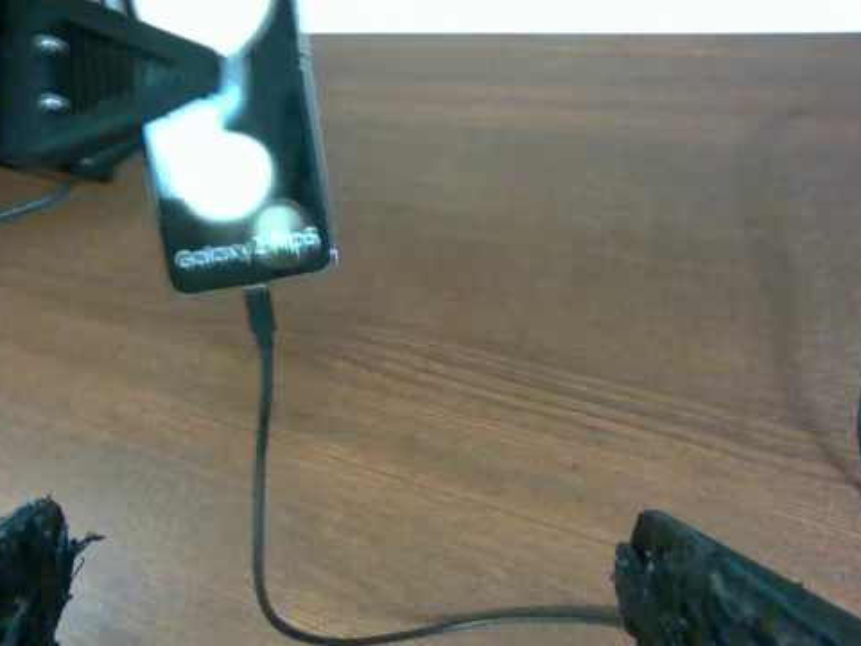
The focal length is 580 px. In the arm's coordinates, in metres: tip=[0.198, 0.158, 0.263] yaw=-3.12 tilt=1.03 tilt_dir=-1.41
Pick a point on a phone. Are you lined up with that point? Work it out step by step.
Phone: at (235, 158)
Spot straight below the gripper: below the picture
Offset right in the picture ≈ -0.057 m
Offset up in the picture ≈ 0.153 m
Picture right, in the arm's axes = (cos(yaw), sin(yaw)) = (cos(-3.12), sin(-3.12)) = (-1.000, -0.022)
Picture up, in the arm's axes = (-sin(yaw), cos(yaw)) = (0.022, -1.000)
Move = offset right × picture right + offset up × picture up = -0.057 × (-1.000, -0.022) + 0.153 × (0.022, -1.000) = (0.060, -0.152) m
New position = tip + move = (0.198, 0.158) + (0.060, -0.152) = (0.258, 0.006) m
Distance to move = √(0.060² + (-0.152)²) = 0.163 m
Lined up (within 0.02 m)? 0.163 ≥ 0.02, so no
